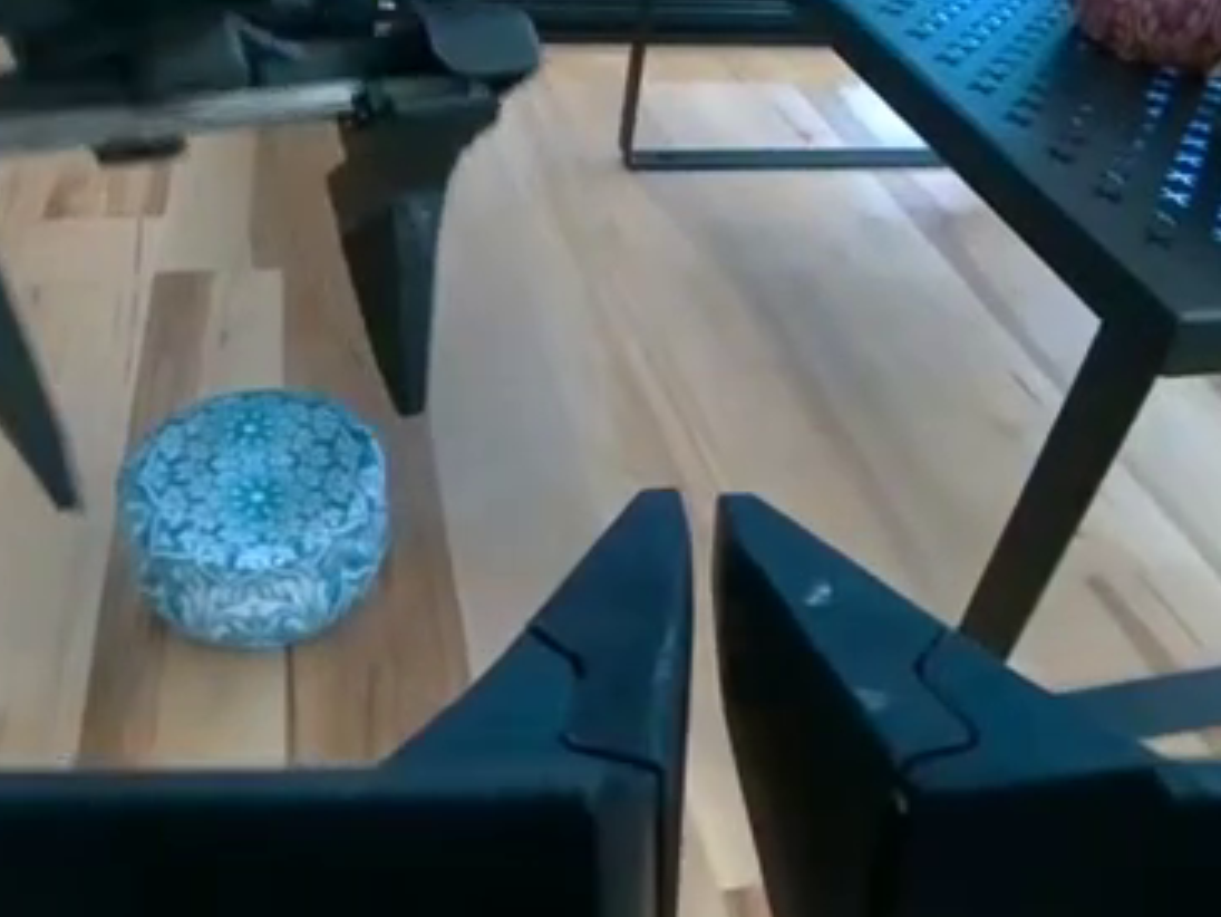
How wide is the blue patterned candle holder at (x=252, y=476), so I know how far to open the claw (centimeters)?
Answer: ~5.9 centimeters
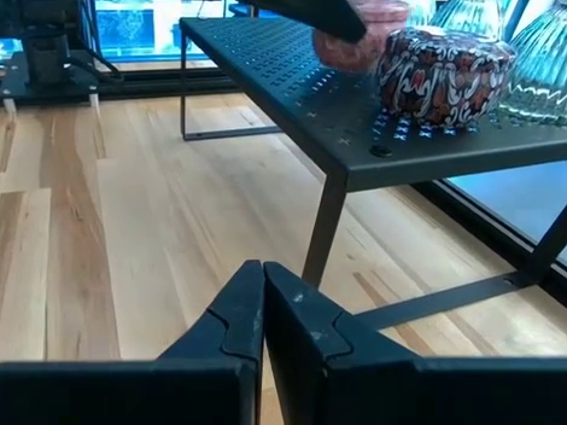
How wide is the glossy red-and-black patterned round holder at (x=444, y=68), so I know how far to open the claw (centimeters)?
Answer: ~6.0 centimeters
